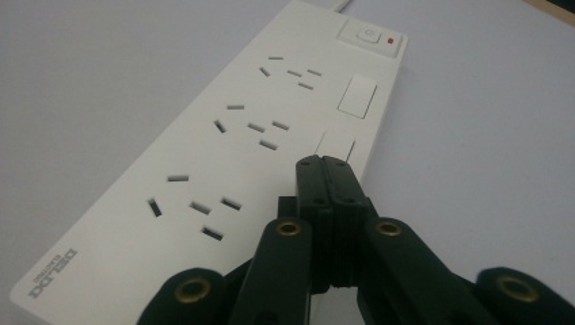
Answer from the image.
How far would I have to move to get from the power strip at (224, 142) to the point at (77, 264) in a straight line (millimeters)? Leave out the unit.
67

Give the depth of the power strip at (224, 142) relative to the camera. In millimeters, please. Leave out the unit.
129

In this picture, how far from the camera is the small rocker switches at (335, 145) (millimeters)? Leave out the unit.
134

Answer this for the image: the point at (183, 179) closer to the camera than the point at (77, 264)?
no

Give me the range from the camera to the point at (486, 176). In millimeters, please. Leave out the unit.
166

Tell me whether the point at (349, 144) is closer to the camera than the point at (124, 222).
no

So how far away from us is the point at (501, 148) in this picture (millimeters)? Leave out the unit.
180

